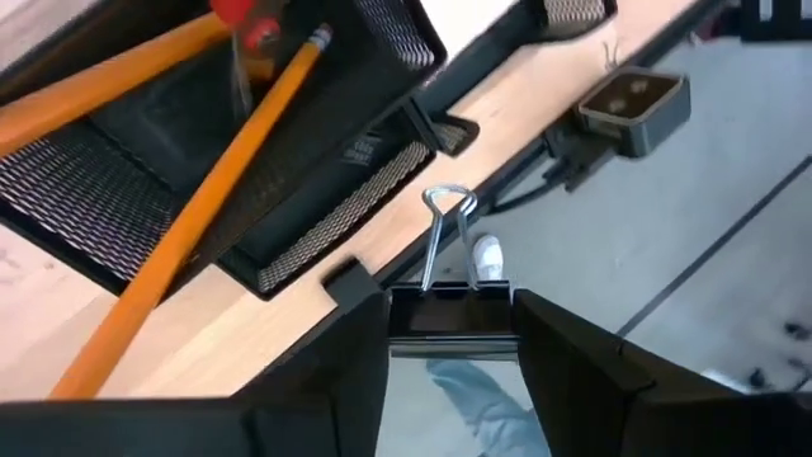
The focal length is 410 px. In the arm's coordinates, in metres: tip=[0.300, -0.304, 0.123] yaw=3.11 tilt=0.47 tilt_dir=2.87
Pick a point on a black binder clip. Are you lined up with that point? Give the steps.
Black binder clip: at (452, 312)
Going straight down, the gripper lands at: (447, 304)
Offset right in the picture ≈ -0.003 m
Offset up in the picture ≈ 0.004 m
Picture right, in the arm's axes = (cos(yaw), sin(yaw)) = (cos(3.11), sin(3.11)) = (-1.000, 0.032)
Picture up, in the arm's axes = (-sin(yaw), cos(yaw)) = (-0.032, -1.000)
Move = offset right · picture right + offset up · picture up = -0.003 · (-1.000, 0.032) + 0.004 · (-0.032, -1.000) = (0.003, -0.004) m
Target = tip + move = (0.300, -0.304) + (0.003, -0.004) = (0.303, -0.308) m
Length of the move = √(0.003² + (-0.004)²) = 0.005 m
Lined up (within 0.02 m)? 0.005 < 0.02, so yes
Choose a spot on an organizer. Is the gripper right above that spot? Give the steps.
Organizer: at (336, 202)
Going straight down, the gripper lands at: (447, 304)
Offset right in the picture ≈ 0.004 m
Offset up in the picture ≈ -0.014 m, ignoring height (the point only appears above the landing spot because of the viewpoint)
Picture right, in the arm's axes = (cos(yaw), sin(yaw)) = (cos(3.11), sin(3.11)) = (-1.000, 0.032)
Picture up, in the arm's axes = (-sin(yaw), cos(yaw)) = (-0.032, -1.000)
Move = offset right · picture right + offset up · picture up = 0.004 · (-1.000, 0.032) + (-0.014) · (-0.032, -1.000) = (-0.004, 0.014) m
Target = tip + move = (0.300, -0.304) + (-0.004, 0.014) = (0.296, -0.290) m
Length of the move = √((-0.004)² + 0.014²) = 0.015 m
Lined up (within 0.02 m)? 0.015 < 0.02, so yes
